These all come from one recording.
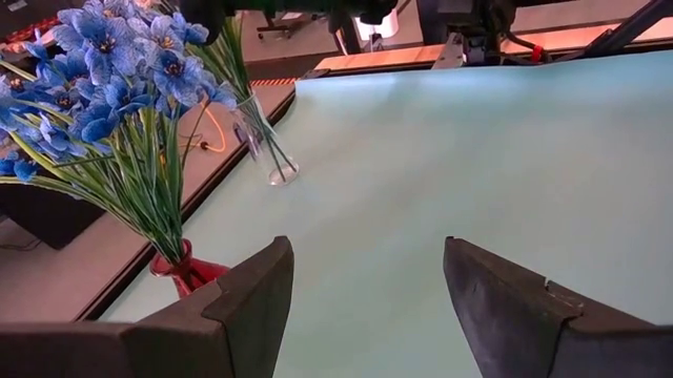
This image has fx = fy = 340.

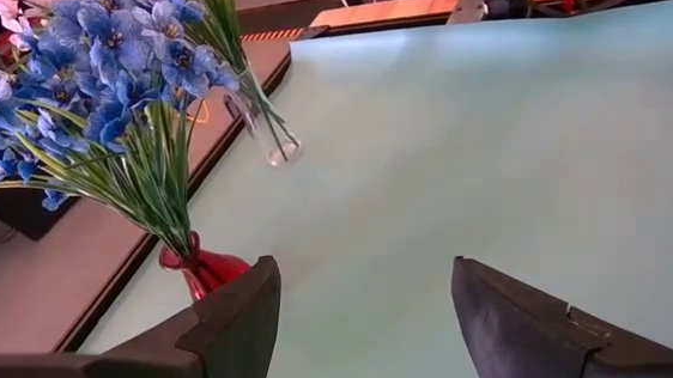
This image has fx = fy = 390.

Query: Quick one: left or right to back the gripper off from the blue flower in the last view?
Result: right
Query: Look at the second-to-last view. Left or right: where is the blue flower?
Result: left
